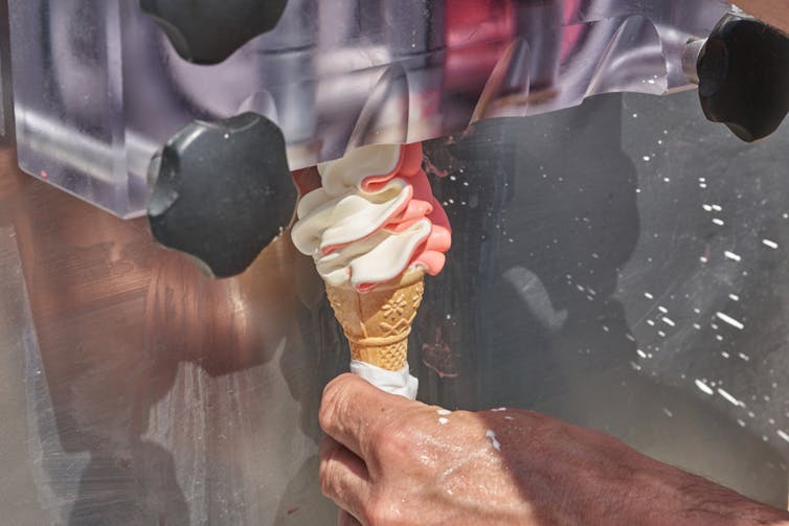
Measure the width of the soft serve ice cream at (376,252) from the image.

Side to side, the width of the soft serve ice cream at (376,252) is about 72 mm.

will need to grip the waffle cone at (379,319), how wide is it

The real width of the waffle cone at (379,319) is roughly 50 mm.

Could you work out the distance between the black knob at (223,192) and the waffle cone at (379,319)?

The estimated distance from the waffle cone at (379,319) to the black knob at (223,192) is 184 mm.

